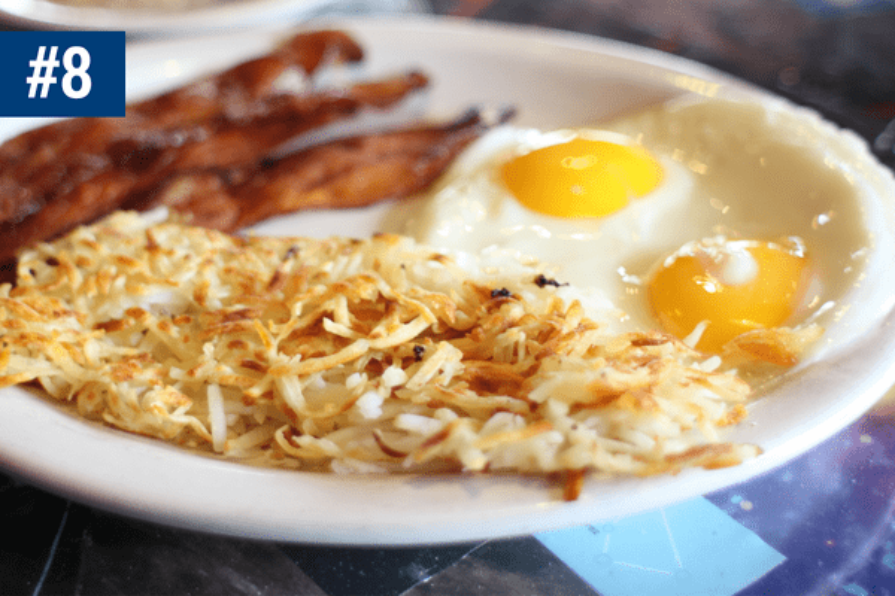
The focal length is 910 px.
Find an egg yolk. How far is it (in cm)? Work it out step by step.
Location: (581, 178)
Endpoints: (504, 182), (661, 173)
Span in pixels = sqrt((661 - 504)^2 + (182 - 173)^2) = 157 px
Physical span: about 4.2 cm
Depth = focal length * physical span / span in pixels = 910 * 4.2 / 157 = 24.3 cm
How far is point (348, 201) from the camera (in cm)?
25.7
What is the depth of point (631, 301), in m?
0.212
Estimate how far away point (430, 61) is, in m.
0.299
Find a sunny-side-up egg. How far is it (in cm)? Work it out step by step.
Location: (664, 218)
Endpoints: (422, 200), (865, 240)
Span in pixels = sqrt((865 - 422)^2 + (240 - 200)^2) = 445 px
Physical span: about 11.5 cm
Depth = focal length * physical span / span in pixels = 910 * 11.5 / 445 = 23.5 cm
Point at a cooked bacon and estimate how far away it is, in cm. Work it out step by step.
Location: (322, 176)
Endpoints: (126, 206), (510, 116)
Span in pixels = sqrt((510 - 126)^2 + (206 - 116)^2) = 394 px
Physical span: about 11.3 cm
Depth = focal length * physical span / span in pixels = 910 * 11.3 / 394 = 26.1 cm
